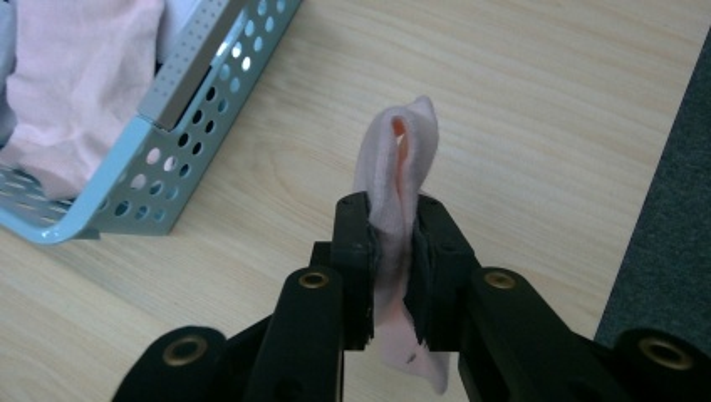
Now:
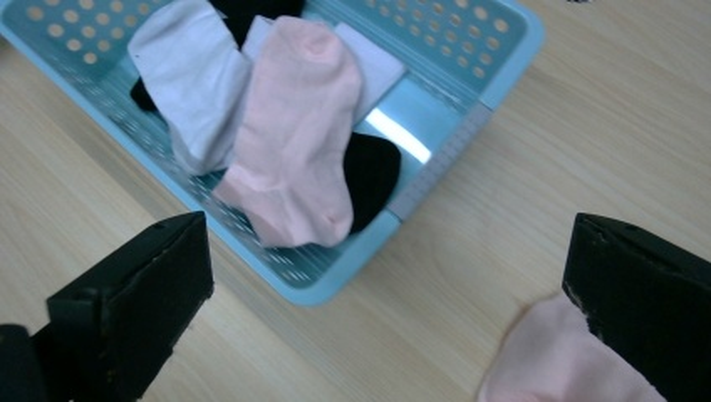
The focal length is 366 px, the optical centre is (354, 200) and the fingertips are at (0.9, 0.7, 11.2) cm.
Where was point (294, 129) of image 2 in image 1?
[82, 69]
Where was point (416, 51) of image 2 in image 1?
out of view
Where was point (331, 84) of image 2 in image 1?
[124, 14]
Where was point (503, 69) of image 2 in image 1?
out of view
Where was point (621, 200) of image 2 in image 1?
[468, 64]
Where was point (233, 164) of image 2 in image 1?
[20, 125]
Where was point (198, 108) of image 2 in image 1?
out of view
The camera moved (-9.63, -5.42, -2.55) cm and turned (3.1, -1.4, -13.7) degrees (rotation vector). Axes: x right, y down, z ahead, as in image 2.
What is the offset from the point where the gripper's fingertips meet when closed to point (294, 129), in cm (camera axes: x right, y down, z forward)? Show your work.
Same point in image 1: (82, 69)
Lens distortion: small
Without the rotation = (82, 69) rotated by (-3.1, 1.4, 13.7) degrees = (136, 36)
Shift in x = 136 - 294 = -158 px
Pixels from centre = 136 - 354 = -218 px
Depth = (focal length × move right - pixels from centre × move ahead) / shift = (366 × (-9.63) - (-218) × (-2.55)) / (-158) = (-3524.58 - 555.9) / (-158) = -4080.48 / (-158) = 25.8 cm
Right of the camera = (x - centre x) × depth / focal length = (294 - 354) × 25.8 / 366 = -4.2 cm
Down from the camera = (y - centre y) × depth / focal length = (129 - 200) × 25.8 / 366 = -5.0 cm
Offset = (right, down, depth) - fingertips = (-4.2, -5.0, 25.8) - (0.9, 0.7, 11.2) = (-5.1, -5.7, 14.6) cm
Is that point where the fingertips would close? no
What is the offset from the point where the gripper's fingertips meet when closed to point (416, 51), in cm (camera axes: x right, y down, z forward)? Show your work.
Same point in image 1: out of view, so can't triangulate
Depth by eye ≈ 29.4 cm
Right of the camera = (x - centre x) × depth / focal length = (416 - 354) × 29.4 / 366 = 5.0 cm
Down from the camera = (y - centre y) × depth / focal length = (51 - 200) × 29.4 / 366 = -12.0 cm
Offset = (right, down, depth) - fingertips = (5.0, -12.0, 29.4) - (0.9, 0.7, 11.2) = (4.1, -12.7, 18.2) cm
Is that point where the fingertips would close? no
